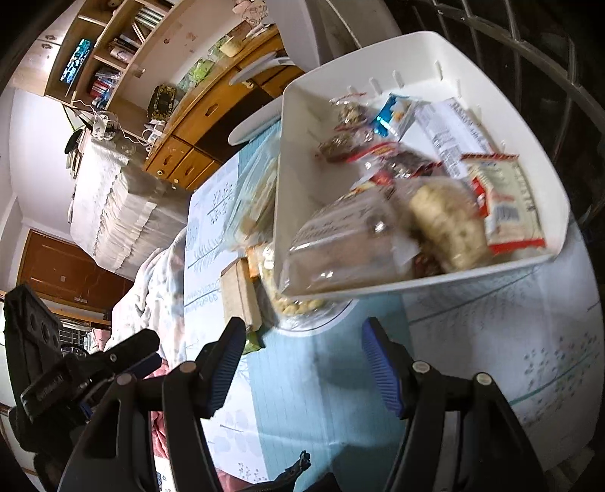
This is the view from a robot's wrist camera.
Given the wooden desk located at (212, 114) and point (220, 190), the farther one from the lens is the wooden desk located at (212, 114).
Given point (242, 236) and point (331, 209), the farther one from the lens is point (242, 236).
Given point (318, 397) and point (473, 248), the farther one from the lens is point (318, 397).
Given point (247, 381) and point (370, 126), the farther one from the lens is point (247, 381).
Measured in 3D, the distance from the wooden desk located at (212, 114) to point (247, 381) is 113 centimeters.
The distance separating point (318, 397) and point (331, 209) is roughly 21 centimeters.
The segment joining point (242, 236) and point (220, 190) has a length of 27 centimeters.
